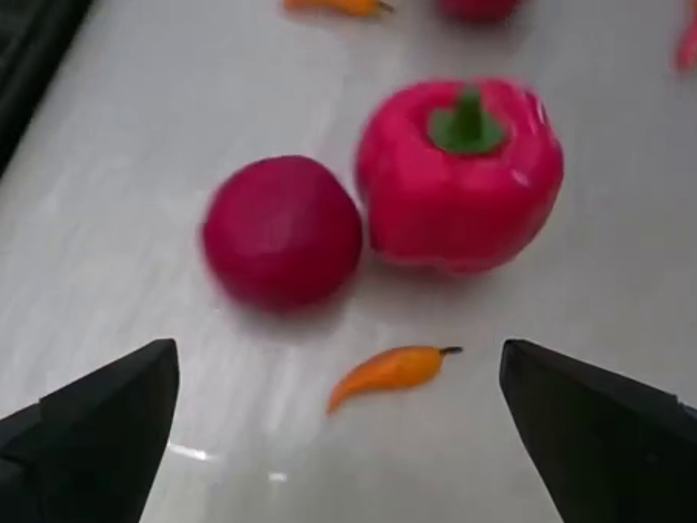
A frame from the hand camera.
Q1. If a person described the small orange chili pepper at (388, 372) as being to the left of the round tomato at (282, 232) here, did they get it right?
A1. no

Q2. A mislabeled point sits on the lumpy bell pepper at (458, 152) although it was supposed to mark the round tomato at (282, 232). Is the mistake an offset to the right or left?
A2. right

